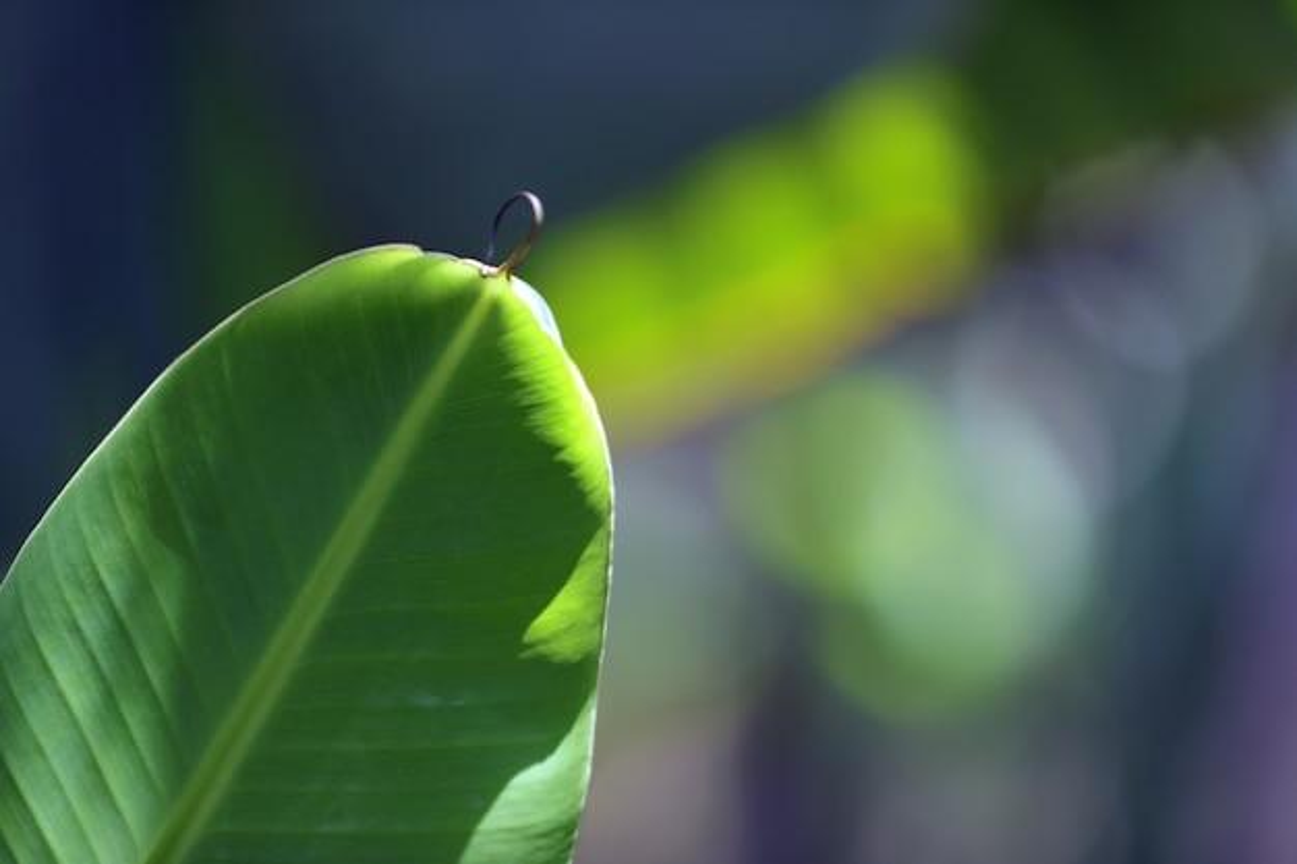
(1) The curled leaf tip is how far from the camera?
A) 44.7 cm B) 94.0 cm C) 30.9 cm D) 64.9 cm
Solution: D
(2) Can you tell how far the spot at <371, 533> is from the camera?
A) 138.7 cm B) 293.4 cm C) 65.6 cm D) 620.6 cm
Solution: C
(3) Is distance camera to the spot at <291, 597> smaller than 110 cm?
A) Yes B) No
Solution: A
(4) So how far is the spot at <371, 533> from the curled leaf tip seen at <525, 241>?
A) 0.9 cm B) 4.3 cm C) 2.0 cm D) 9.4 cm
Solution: D
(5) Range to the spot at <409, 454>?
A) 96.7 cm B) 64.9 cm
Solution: B
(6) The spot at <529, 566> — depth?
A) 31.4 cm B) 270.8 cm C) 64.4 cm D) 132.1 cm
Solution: C
